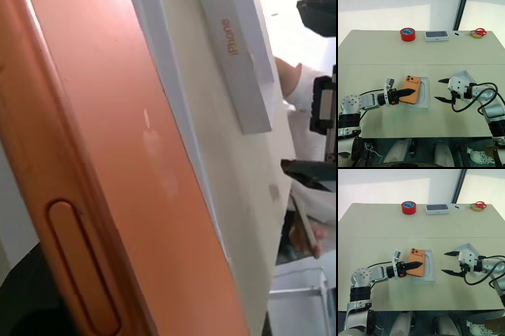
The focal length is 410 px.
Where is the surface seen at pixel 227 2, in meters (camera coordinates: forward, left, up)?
(0.309, -0.046, 0.130)

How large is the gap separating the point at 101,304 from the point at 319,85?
22.8 cm

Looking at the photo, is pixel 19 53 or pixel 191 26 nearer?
pixel 19 53

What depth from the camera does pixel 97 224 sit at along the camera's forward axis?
0.187ft

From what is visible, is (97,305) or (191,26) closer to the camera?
(97,305)

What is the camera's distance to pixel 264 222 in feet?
1.315

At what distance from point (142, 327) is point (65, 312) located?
0.012 meters

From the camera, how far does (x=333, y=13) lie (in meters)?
0.199

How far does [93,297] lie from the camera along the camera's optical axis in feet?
0.190

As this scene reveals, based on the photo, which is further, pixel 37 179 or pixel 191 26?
pixel 191 26

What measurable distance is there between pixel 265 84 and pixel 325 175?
242mm

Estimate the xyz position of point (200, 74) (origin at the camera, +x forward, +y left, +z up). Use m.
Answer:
(0.292, -0.024, 0.068)

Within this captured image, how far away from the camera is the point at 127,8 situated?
0.377 feet

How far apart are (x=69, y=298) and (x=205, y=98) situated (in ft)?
0.801

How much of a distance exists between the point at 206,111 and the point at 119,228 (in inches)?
9.14

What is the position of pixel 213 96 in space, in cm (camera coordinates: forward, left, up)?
(31.1, -3.6, 5.5)

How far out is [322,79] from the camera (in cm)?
24.7

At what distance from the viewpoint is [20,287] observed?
2.80 inches

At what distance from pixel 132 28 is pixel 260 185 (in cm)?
31.9

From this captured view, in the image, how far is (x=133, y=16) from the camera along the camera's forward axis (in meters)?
0.120

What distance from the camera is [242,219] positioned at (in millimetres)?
324
